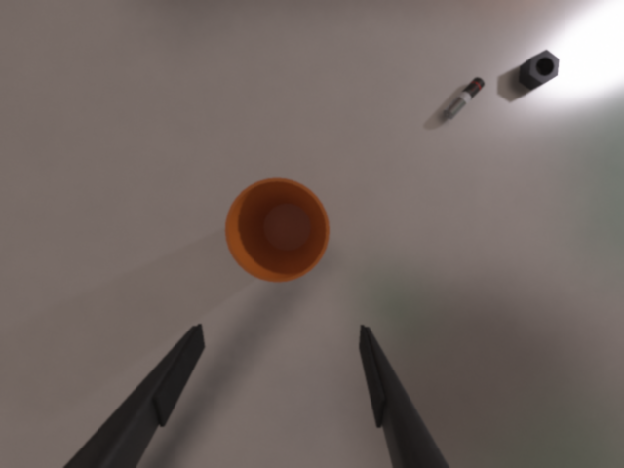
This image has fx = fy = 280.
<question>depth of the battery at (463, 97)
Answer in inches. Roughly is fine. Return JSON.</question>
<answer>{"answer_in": 12}</answer>
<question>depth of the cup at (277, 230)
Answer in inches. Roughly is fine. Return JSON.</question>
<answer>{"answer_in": 13}</answer>
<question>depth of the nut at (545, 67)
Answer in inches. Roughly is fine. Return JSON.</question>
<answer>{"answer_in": 12}</answer>
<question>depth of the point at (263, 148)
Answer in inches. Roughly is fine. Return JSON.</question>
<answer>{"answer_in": 13}</answer>
